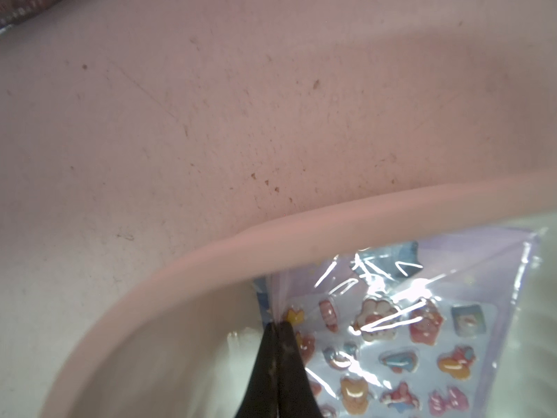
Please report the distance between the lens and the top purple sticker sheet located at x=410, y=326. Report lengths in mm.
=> about 105 millimeters
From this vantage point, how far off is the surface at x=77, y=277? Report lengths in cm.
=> about 10.4 centimeters
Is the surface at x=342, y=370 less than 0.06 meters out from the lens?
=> no
